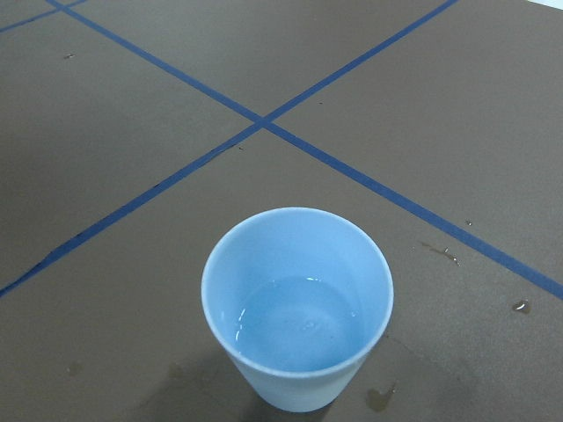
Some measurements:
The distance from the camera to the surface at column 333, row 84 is 402 mm.
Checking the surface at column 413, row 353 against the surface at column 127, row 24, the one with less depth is the surface at column 413, row 353.
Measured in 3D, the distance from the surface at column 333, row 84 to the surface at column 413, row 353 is 271 mm.
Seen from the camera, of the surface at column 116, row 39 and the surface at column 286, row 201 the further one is the surface at column 116, row 39.
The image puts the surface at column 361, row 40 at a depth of 459 mm.
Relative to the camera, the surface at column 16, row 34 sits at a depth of 506 mm.
